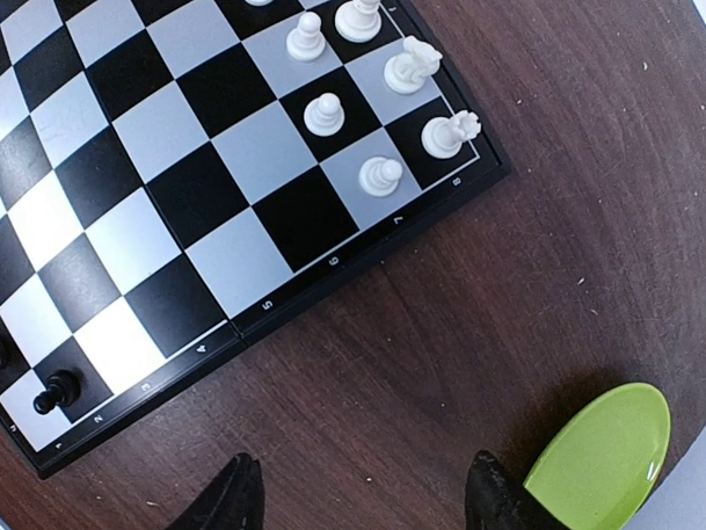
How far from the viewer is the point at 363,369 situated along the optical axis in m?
0.179

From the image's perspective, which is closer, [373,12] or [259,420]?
[373,12]

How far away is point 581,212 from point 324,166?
149mm

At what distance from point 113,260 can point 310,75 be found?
0.110 meters

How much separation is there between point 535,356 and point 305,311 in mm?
130

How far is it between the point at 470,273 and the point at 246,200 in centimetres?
10.9

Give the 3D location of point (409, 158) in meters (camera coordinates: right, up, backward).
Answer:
(0.024, 0.044, -0.159)

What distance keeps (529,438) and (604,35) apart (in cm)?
26.6

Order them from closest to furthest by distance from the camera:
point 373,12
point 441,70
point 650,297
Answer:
point 373,12, point 441,70, point 650,297

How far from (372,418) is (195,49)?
0.609 ft

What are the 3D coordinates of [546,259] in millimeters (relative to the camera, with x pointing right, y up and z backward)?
(104, 3, -195)

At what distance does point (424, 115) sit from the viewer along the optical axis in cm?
15.8

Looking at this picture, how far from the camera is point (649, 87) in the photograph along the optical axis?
0.206 metres

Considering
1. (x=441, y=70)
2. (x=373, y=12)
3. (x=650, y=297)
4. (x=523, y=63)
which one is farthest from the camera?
(x=650, y=297)

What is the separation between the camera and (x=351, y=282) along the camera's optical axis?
6.88 inches

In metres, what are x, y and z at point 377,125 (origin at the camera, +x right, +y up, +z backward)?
(0.010, 0.057, -0.155)

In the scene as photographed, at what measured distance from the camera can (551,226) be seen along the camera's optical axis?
19.4cm

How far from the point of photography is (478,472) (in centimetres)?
8.2

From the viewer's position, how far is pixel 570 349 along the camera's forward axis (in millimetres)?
203

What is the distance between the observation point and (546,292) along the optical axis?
7.72 inches

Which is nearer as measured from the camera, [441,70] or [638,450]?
[441,70]

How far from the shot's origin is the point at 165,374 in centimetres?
14.6

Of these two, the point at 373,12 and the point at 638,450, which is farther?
the point at 638,450
